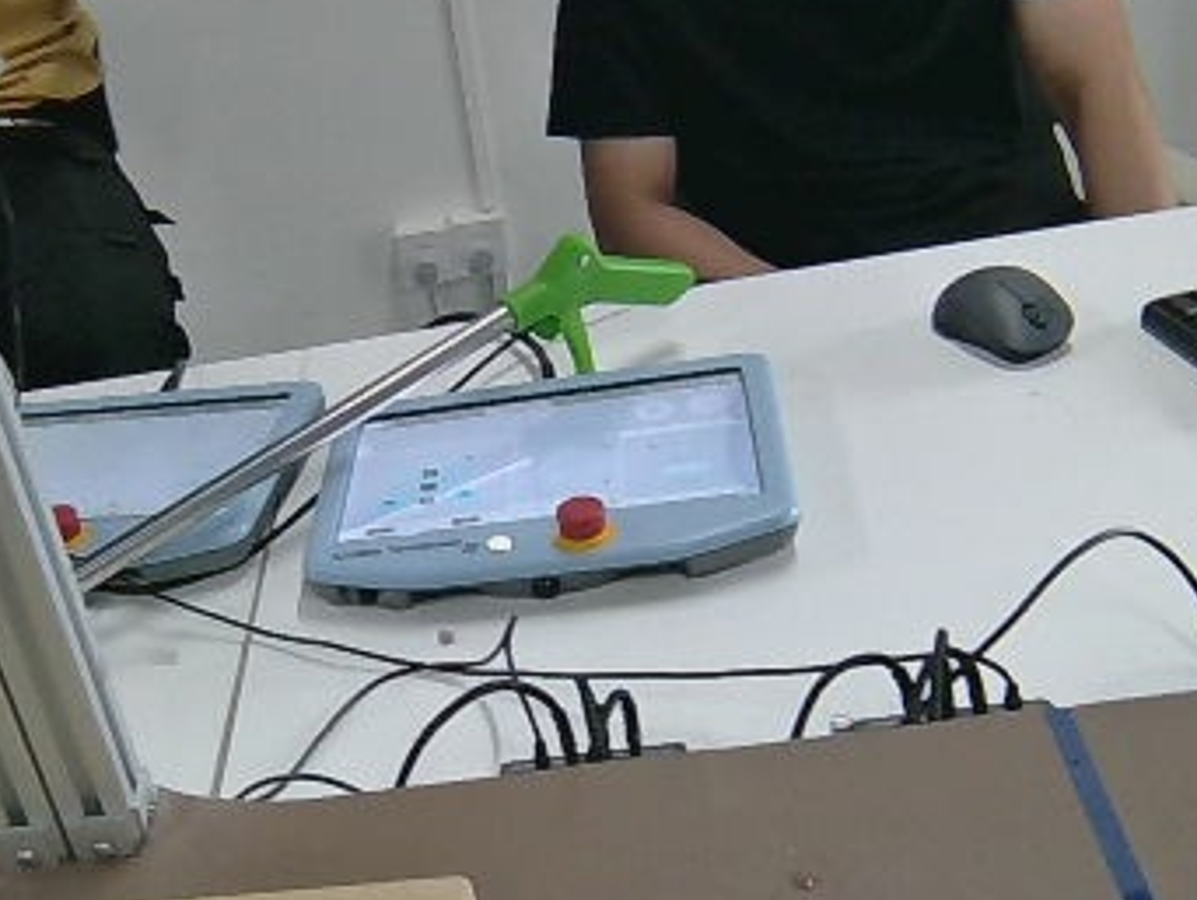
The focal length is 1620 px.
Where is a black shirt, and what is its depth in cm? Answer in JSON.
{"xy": [806, 26], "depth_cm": 144.6}
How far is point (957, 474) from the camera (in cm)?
98.5
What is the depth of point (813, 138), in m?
1.485
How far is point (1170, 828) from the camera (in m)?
0.584
